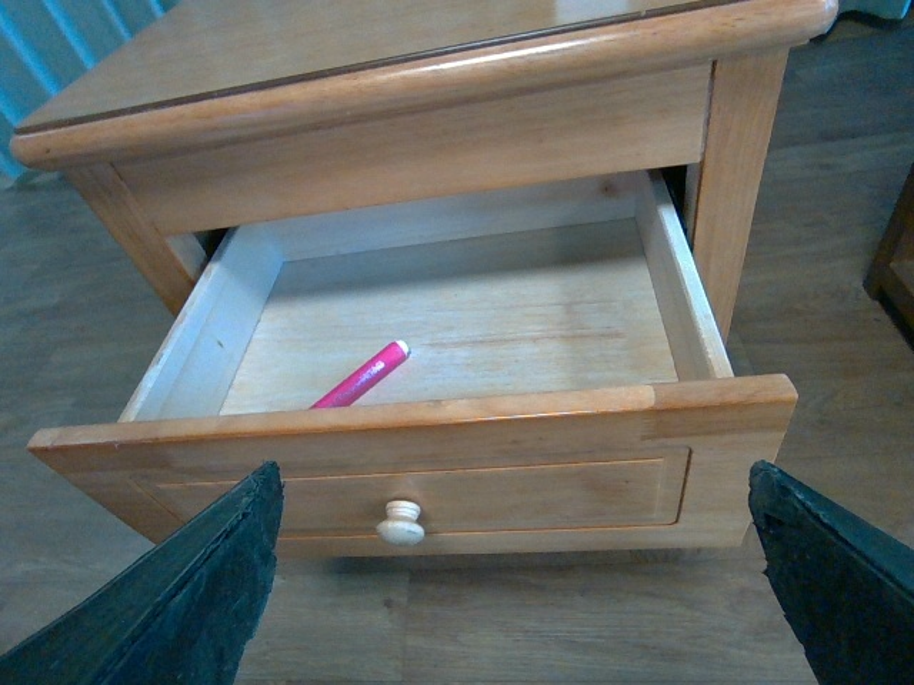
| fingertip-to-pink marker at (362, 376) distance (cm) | 32.2 |
